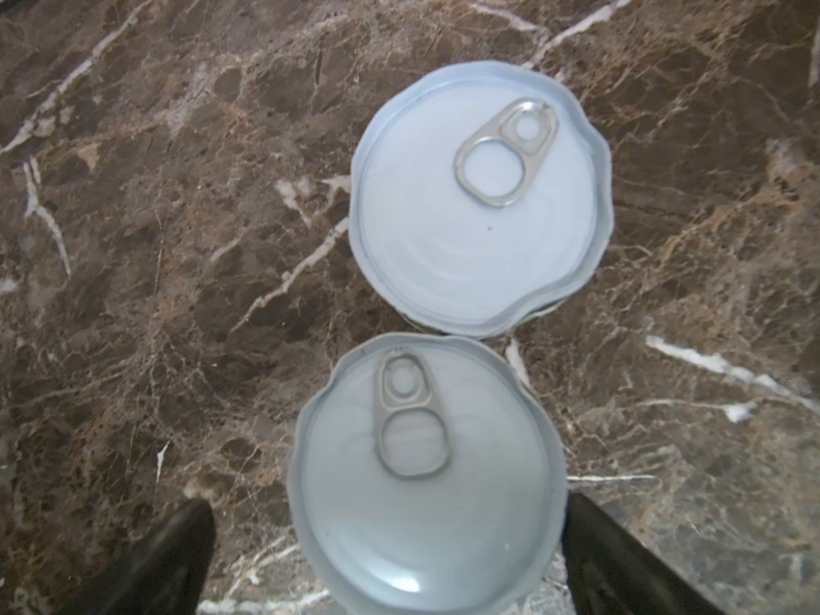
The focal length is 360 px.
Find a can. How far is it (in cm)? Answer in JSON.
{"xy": [482, 212], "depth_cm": 10.2}
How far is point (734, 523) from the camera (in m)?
0.138
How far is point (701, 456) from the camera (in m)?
0.141
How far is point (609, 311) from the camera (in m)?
0.151
